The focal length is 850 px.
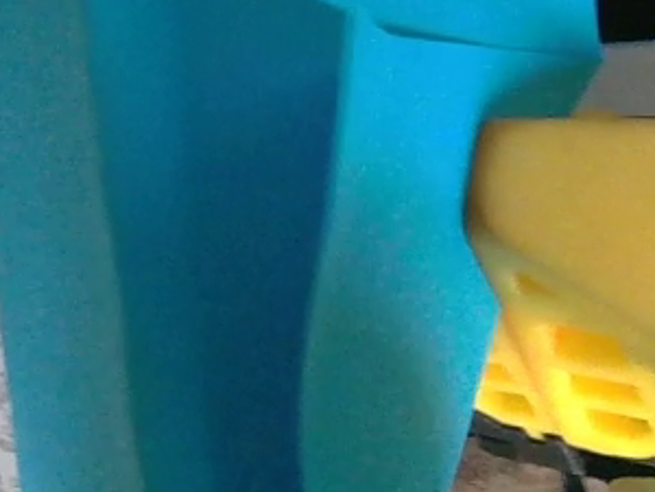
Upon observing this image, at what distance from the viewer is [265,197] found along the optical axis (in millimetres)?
74

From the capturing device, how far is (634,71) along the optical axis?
0.192 m

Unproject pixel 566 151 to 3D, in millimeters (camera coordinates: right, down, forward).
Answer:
(29, -11, 106)

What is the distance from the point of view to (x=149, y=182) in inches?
2.70

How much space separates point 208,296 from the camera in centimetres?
7.2

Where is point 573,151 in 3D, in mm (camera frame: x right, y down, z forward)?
(29, -11, 106)

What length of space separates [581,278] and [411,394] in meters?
0.027

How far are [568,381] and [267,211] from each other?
2.77 inches

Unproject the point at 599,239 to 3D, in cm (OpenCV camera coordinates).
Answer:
(3.2, -0.1, 10.6)

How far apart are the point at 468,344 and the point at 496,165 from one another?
2.2 centimetres

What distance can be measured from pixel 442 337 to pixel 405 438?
0.013 metres

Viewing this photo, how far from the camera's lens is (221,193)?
72 millimetres

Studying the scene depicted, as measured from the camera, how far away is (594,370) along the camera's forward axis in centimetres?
12.0

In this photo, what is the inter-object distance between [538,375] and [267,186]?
69 mm

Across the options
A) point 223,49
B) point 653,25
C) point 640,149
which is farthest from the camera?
point 653,25

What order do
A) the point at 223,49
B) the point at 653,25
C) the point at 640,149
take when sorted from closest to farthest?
the point at 223,49 → the point at 640,149 → the point at 653,25

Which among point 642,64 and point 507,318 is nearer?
point 507,318

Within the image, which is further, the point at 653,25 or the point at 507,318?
the point at 653,25

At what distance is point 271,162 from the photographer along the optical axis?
0.074 m

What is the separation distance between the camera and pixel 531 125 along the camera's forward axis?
0.347ft

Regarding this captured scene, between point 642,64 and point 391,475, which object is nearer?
point 391,475

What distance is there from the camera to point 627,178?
10.7cm
